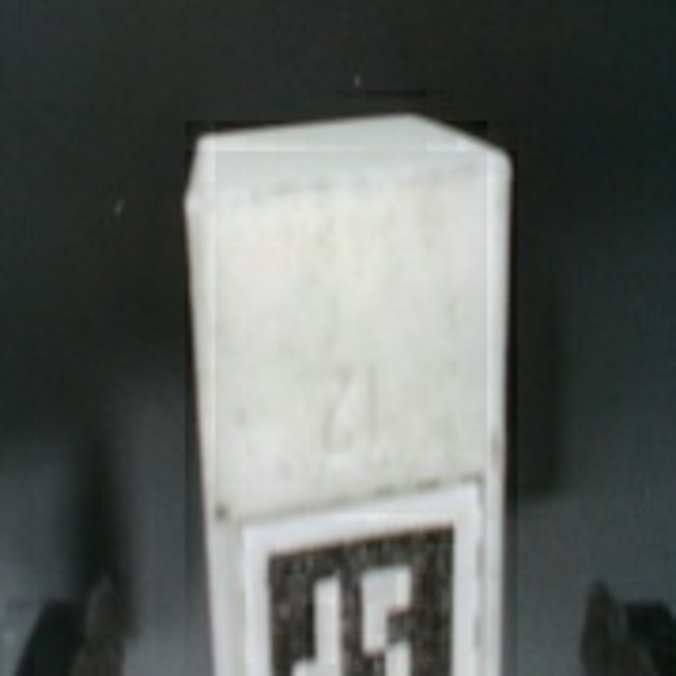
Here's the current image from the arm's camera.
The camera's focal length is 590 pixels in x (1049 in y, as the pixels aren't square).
Operator: Which is closer to the camera if you compare the spot at pixel (432, 609) and the spot at pixel (179, 470)?
Robot: the spot at pixel (432, 609)
Operator: does the spot at pixel (168, 496) sit closer to the lens than the spot at pixel (254, 492) does
Write 1 for yes and 0 for no.
Robot: 0
Operator: Checking: how far is the spot at pixel (330, 553) from my camera right now?
Robot: ~0.060 m
Operator: How far is the spot at pixel (130, 285) from me, looking through this camera?
Robot: ~0.081 m
Operator: Estimate how far from the lens the spot at pixel (115, 326) is.
Robot: ~0.081 m
